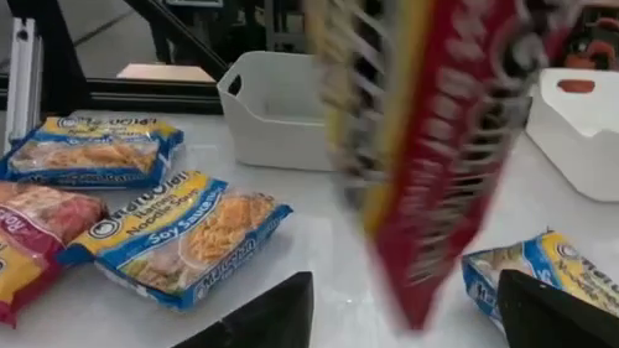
Horizontal and vertical move so the jaws point at the white bin at 274,108?
A. left: 5.0 in, up: 0.3 in B. right: 5.0 in, up: 0.3 in

A.

In the approach direction, what's the distance between the fingertips and the packet at 186,233?
A. 3.1 in B. 1.4 in C. 6.6 in

C.

Is the tool tip left of the packet at 186,233?
A. Yes B. No

B.

By how much should the gripper move forward to bring its tips level with the white bin at 274,108?
A. 6.0 in B. 27.4 in C. 10.0 in D. 16.6 in

D.

